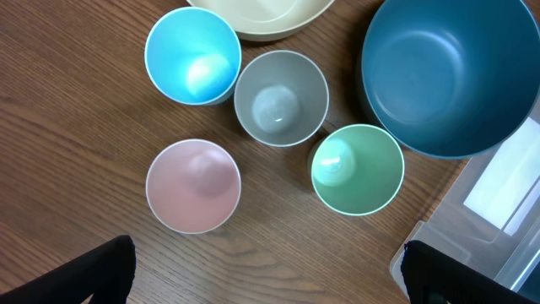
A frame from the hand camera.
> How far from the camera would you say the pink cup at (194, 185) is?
Looks like 11.6 in.
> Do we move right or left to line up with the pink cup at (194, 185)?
Should be left.
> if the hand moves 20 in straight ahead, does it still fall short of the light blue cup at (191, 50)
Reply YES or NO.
NO
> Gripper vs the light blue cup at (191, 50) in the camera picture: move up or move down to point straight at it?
Nudge it up.
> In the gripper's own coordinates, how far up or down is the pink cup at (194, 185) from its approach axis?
It's 3.5 in down.
